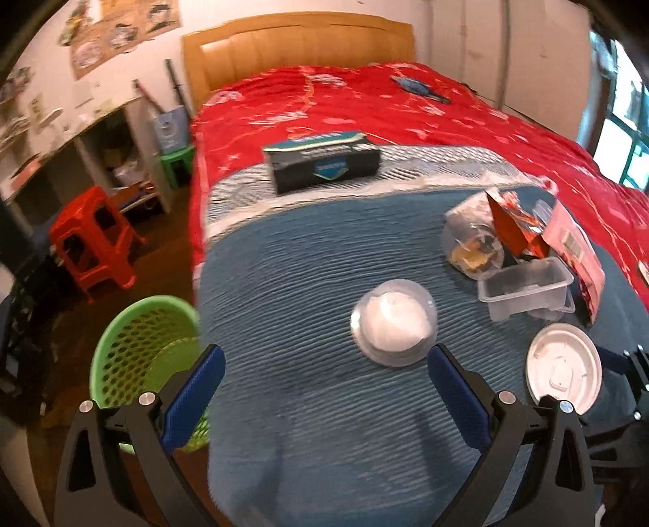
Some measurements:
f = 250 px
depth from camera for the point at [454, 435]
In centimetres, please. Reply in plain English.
The distance from the camera to the point at [454, 435] is 12.8 cm.
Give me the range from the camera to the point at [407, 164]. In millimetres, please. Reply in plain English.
In camera coordinates, the point at [407, 164] has a depth of 388 mm.
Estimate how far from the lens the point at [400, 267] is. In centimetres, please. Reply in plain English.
The point at [400, 267] sits 23.7 cm from the camera.
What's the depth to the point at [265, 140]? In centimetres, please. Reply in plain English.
The point at [265, 140] appears at a camera distance of 51.3 cm.
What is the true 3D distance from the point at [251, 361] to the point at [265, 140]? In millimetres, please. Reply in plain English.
The point at [251, 361] and the point at [265, 140] are 506 mm apart.
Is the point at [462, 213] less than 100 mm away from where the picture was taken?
No.
